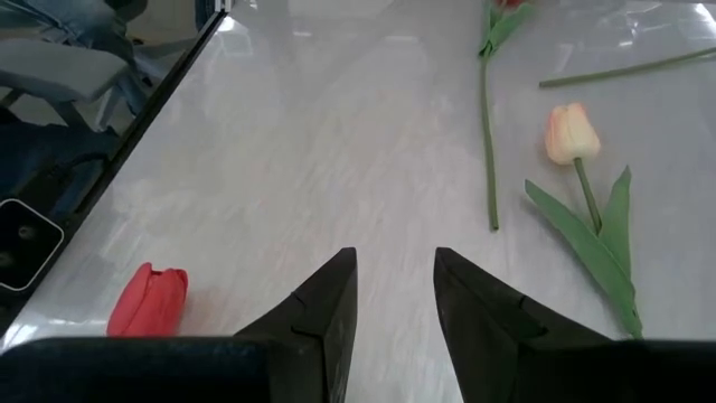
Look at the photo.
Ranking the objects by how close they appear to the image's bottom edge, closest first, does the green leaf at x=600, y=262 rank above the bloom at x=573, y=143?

Yes.

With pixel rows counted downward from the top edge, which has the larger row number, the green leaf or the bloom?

The green leaf.

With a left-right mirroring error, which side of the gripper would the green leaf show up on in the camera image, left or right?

Left.

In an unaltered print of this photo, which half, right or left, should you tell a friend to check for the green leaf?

Right.

